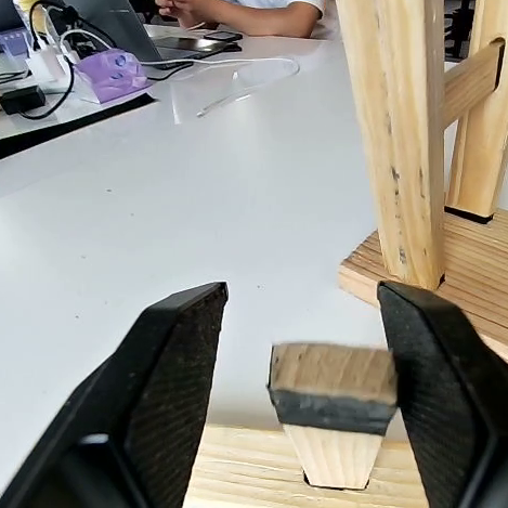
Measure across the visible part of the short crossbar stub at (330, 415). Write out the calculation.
Actual size ≈ 2.8 cm
Endpoints: (275, 411), (391, 420)
Size in pixels = √((391 − 275)² + (420 − 411)²) = 116 px
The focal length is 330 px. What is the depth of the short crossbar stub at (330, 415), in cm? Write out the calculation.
Depth = focal length × actual size ÷ size in pixels = 330 × 2.8 ÷ 116 = 8.0 cm
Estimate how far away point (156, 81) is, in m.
0.73
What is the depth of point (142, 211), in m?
0.36
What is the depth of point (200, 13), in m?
0.96
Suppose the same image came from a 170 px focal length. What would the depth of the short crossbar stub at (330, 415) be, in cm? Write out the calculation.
Depth = focal length × actual size ÷ size in pixels = 170 × 2.8 ÷ 116 = 4.1 cm
